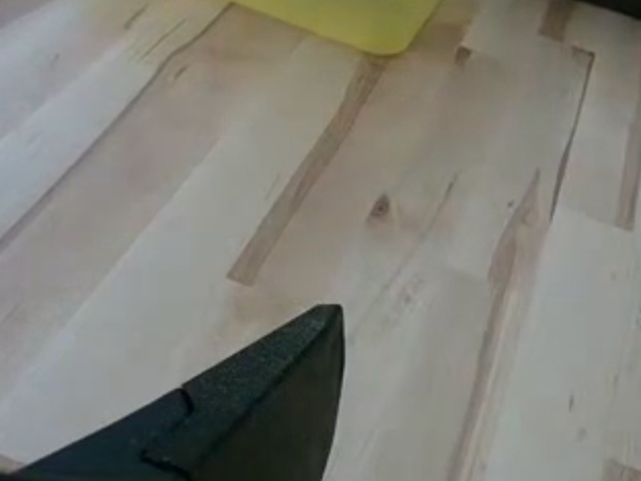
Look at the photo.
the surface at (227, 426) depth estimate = 70 millimeters
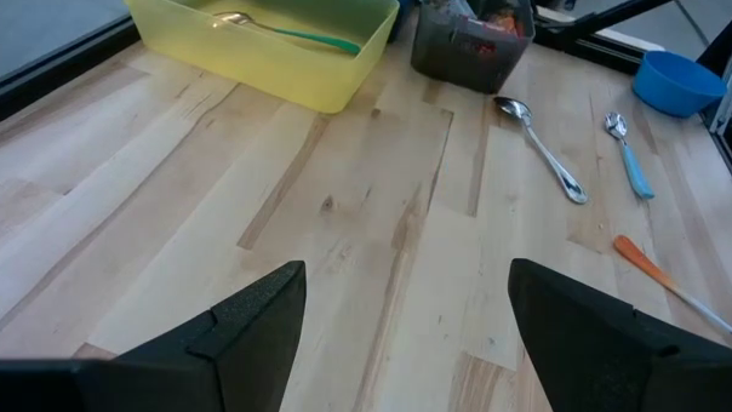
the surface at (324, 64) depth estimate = 369 millimeters
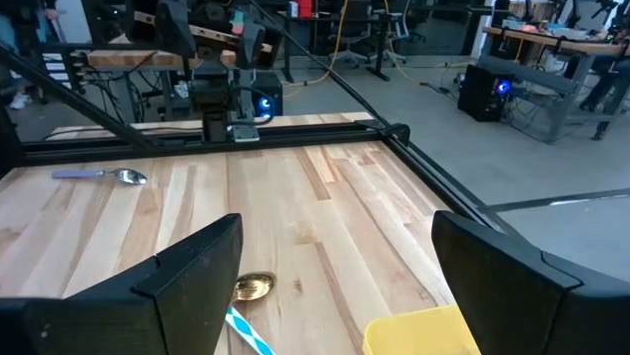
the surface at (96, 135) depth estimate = 690 millimeters
